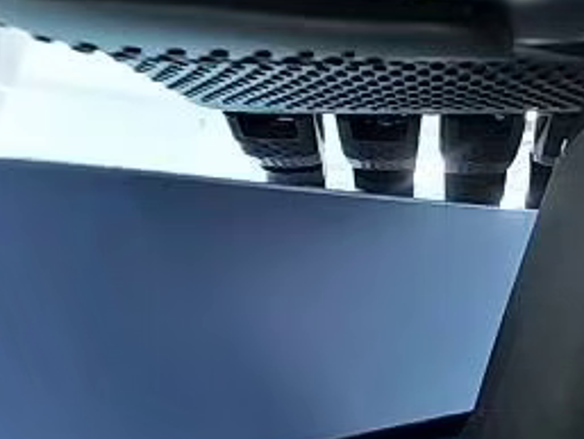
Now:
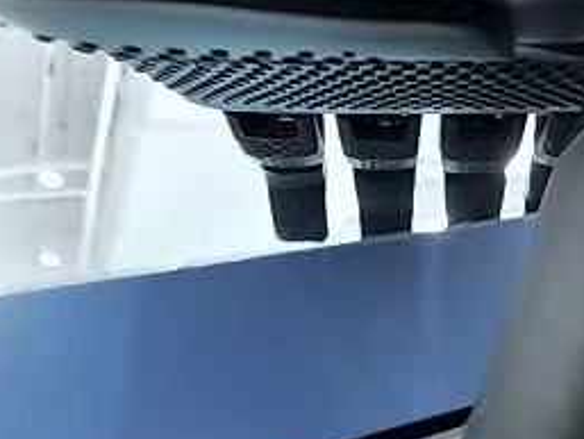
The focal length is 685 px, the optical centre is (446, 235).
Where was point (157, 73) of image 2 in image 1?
on the gripper
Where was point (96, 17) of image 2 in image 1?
on the gripper
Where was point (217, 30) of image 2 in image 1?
on the gripper
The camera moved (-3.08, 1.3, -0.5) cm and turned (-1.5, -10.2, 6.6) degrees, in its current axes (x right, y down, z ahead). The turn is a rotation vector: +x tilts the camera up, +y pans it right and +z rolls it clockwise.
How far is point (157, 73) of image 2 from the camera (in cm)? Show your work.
Match in image 1: it moves with the camera, so can't triangulate
Depth: about 8.3 cm
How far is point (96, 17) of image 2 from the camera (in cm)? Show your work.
Match in image 1: it moves with the camera, so can't triangulate
Depth: about 6.4 cm
